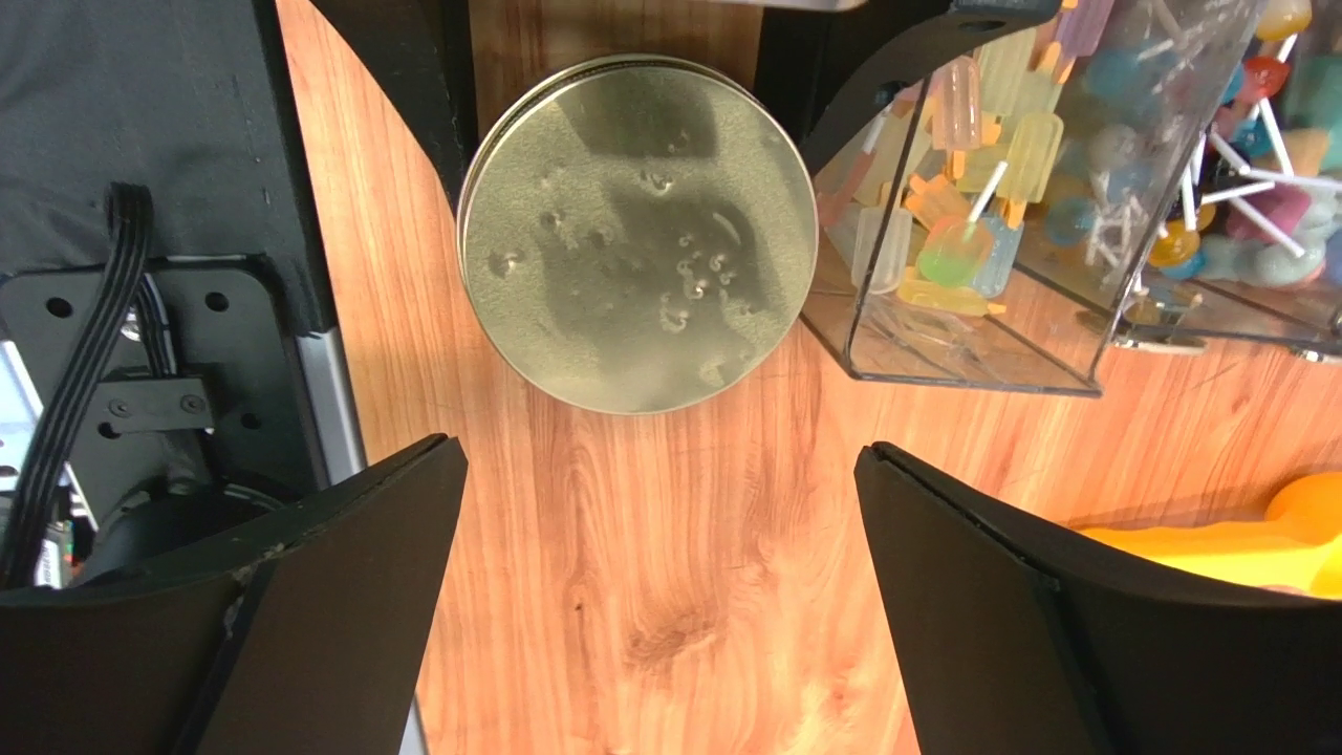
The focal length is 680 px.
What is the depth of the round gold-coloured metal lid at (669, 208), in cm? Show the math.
Actual span ≈ 8.1 cm
Edges: (492, 342), (779, 126)
Span in the image = √((779 - 492)² + (342 - 126)²) = 359 px
Distance from the camera = focal length · actual span / span in the image = 680 · 8.1 / 359 = 15.3 cm
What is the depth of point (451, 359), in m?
0.228
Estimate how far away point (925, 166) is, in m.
0.215
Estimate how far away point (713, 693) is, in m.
0.327
